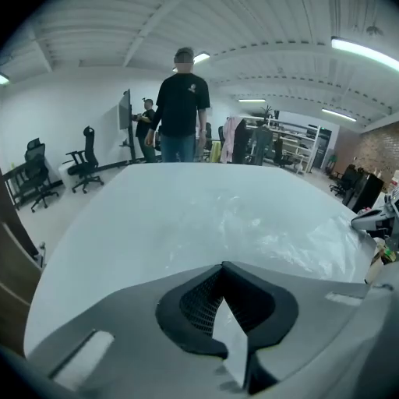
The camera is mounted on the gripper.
Input: Please report the distance between the lens and the point at 233,194. Roughly is fine. Use a full sentence.
Output: The camera is separated from the point at 233,194 by 30 cm.
Input: How far does the point at 138,154 lie from the point of view of this shot? Roughly is fine. Use a full sentence.
Output: The point at 138,154 is at a depth of 326 cm.
Input: Find the real distance, not the image one, between the point at 300,216 and the point at 153,202. Roughly is fine. Use a full sentence.
Output: The straight-line distance between the point at 300,216 and the point at 153,202 is 35 cm.
Input: I want to know how far the point at 229,234 is from the camera. Roughly is fine. Use a full sentence.
Output: Relative to the camera, the point at 229,234 sits at a depth of 19 cm.
